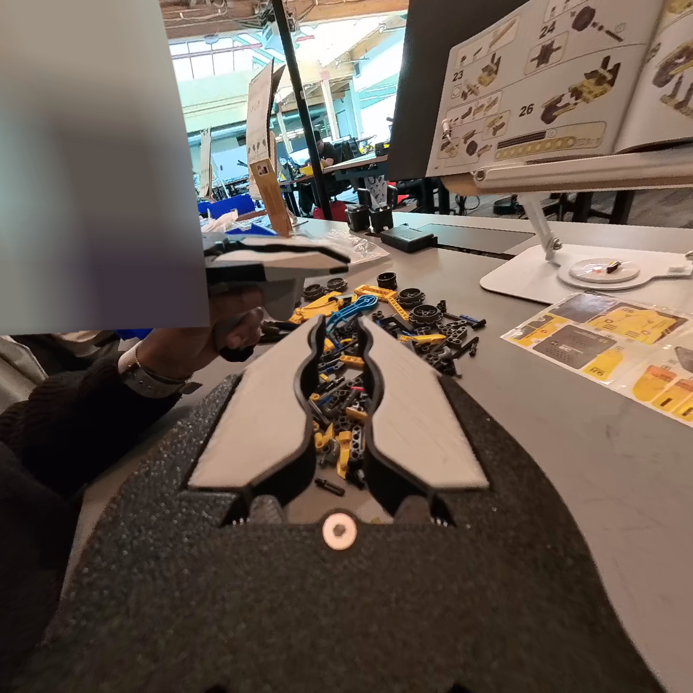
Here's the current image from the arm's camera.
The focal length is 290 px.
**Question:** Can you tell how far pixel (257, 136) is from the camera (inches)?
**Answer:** Looks like 47.6 in.

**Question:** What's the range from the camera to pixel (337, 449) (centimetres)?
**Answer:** It's roughly 22.8 cm from the lens.

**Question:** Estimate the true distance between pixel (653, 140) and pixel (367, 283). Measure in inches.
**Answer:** Approximately 13.7 in.

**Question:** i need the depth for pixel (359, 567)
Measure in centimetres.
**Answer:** Maybe 4.8 cm.

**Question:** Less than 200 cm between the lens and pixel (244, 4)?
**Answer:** No

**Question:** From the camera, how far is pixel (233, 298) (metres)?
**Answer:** Depth: 0.237 m.

